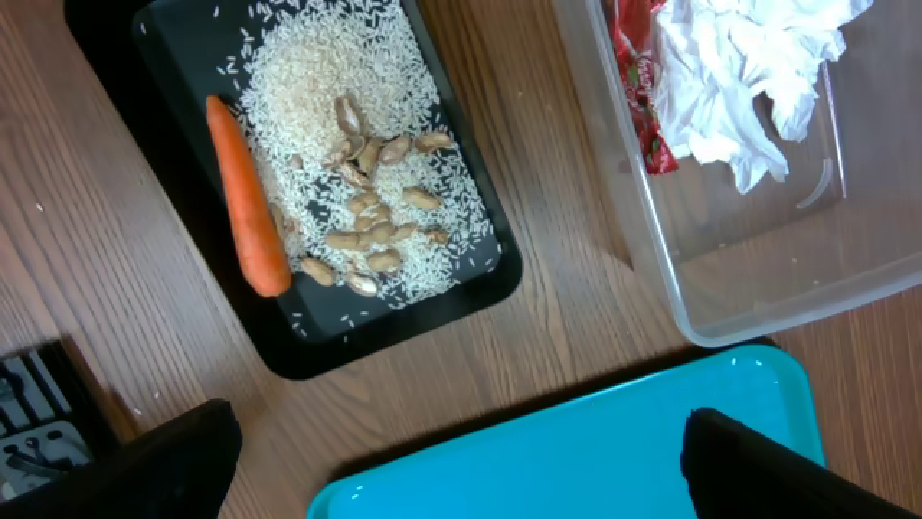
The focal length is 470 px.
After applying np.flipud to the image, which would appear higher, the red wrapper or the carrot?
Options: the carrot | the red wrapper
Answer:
the carrot
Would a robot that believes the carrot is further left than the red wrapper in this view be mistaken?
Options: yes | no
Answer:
no
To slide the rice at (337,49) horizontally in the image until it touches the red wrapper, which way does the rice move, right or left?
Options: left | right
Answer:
right
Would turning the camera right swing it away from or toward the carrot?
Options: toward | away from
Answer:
away from
